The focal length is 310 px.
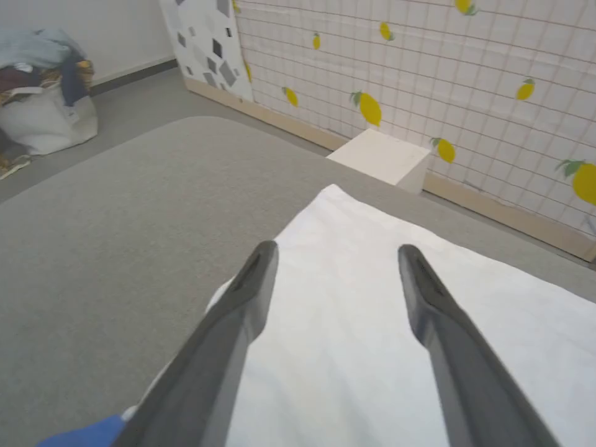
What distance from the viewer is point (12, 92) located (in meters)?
1.195

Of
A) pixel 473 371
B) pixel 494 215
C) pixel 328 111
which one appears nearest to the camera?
pixel 473 371

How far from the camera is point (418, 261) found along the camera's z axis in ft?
0.317

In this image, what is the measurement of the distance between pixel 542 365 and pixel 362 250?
0.175 meters

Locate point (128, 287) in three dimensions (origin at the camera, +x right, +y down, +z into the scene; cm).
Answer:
(-16.7, 6.3, 31.6)

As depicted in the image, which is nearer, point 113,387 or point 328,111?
point 113,387

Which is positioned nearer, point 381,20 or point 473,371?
point 473,371

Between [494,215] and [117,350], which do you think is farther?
[494,215]

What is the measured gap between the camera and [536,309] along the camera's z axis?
0.815 ft

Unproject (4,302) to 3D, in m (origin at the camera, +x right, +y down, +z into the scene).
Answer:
(-0.302, 0.081, 0.328)

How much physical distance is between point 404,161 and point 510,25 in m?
0.368

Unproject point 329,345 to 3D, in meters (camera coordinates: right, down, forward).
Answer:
(0.026, 0.098, 0.244)

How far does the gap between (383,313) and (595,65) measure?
0.651 meters

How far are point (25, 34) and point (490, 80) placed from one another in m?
1.713

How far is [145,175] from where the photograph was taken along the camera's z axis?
0.464m

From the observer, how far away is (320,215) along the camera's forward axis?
355 millimetres

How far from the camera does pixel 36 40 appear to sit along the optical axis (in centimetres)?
126.3

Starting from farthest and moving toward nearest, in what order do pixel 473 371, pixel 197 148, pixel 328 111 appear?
1. pixel 328 111
2. pixel 197 148
3. pixel 473 371

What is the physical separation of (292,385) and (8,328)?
0.285m

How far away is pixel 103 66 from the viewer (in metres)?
1.707

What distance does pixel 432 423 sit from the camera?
0.647 feet

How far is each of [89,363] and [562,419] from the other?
36.4cm

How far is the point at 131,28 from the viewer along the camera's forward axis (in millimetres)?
1713
